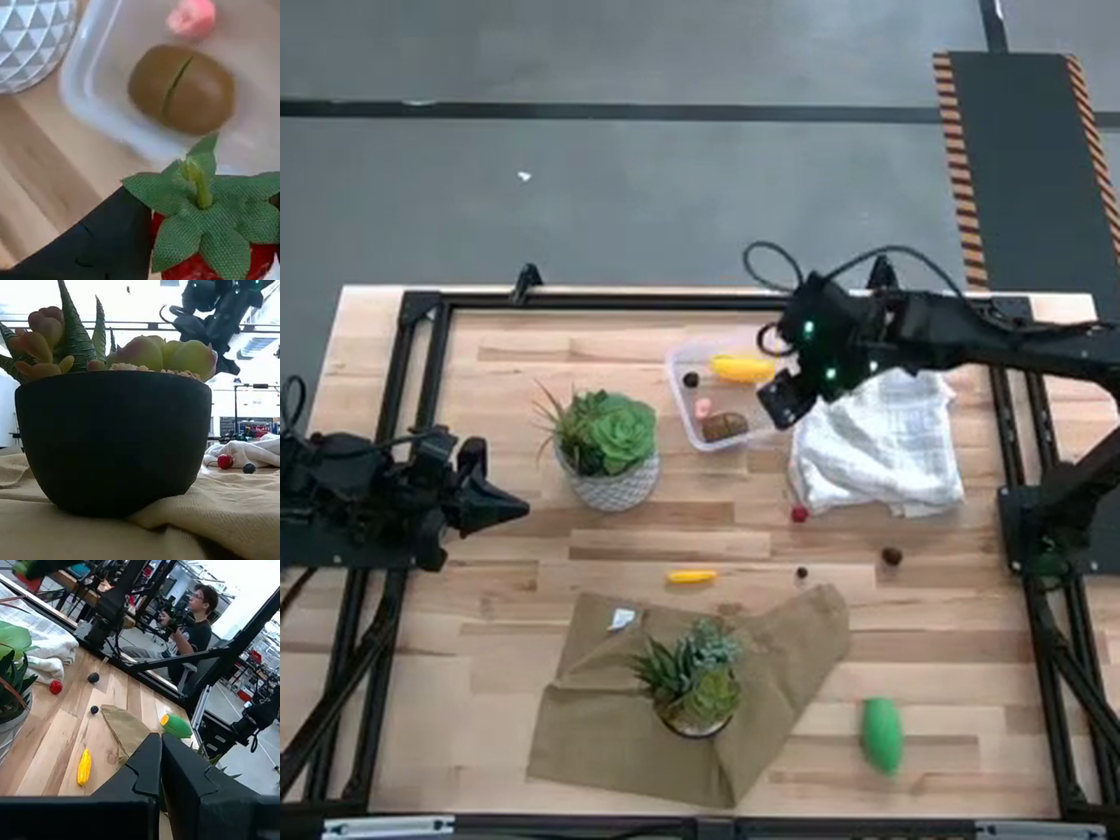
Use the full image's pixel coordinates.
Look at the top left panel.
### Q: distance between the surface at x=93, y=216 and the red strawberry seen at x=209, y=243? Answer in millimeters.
25 mm.

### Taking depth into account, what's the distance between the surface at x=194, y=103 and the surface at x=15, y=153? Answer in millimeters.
165 mm.

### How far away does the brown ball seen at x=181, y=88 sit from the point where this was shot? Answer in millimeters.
224 mm.

